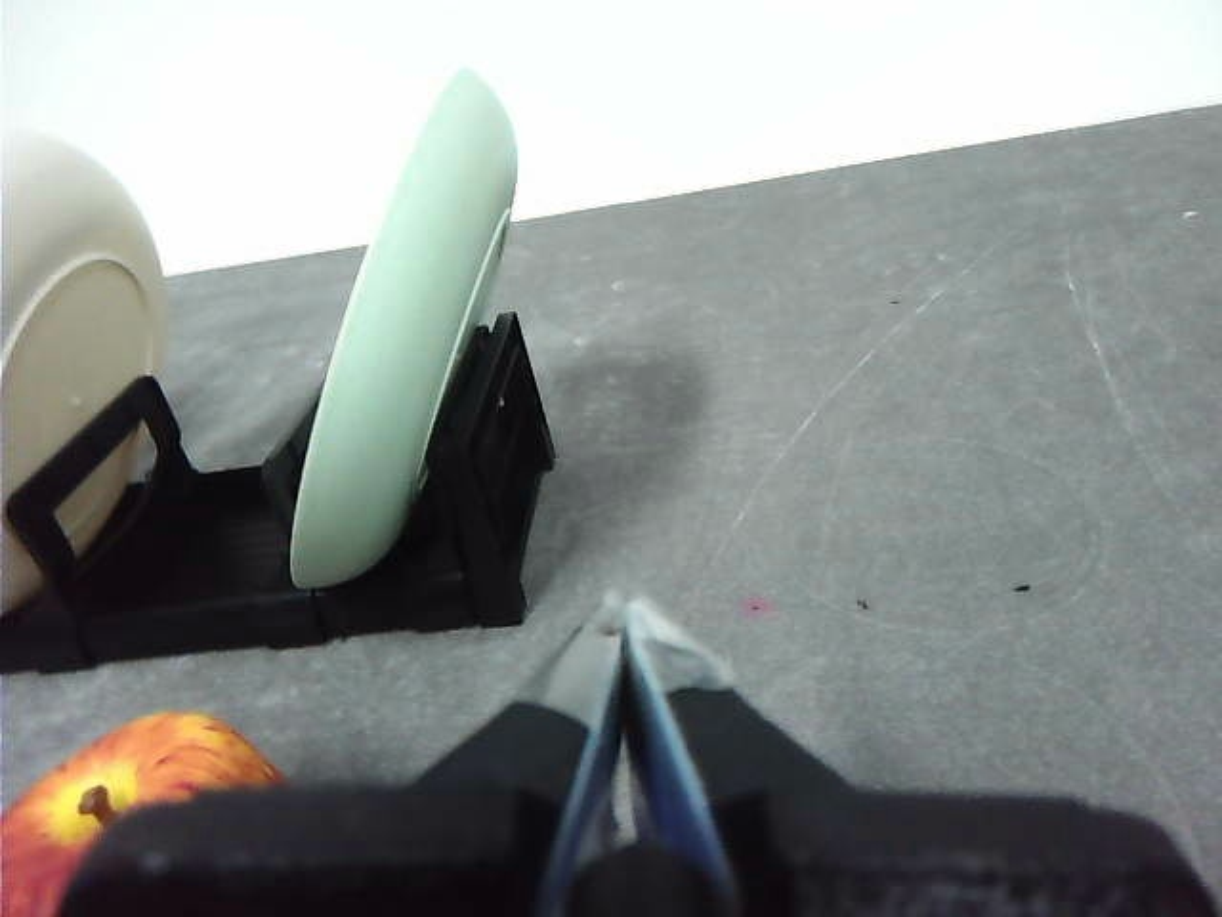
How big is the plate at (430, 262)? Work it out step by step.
Physical size ≈ 17.8 cm
Opposite edges: (314, 588), (492, 92)
Apparent size = √((492 − 314)² + (588 − 92)²) = 527 px
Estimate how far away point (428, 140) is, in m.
0.250
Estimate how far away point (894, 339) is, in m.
0.459
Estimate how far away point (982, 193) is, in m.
0.614
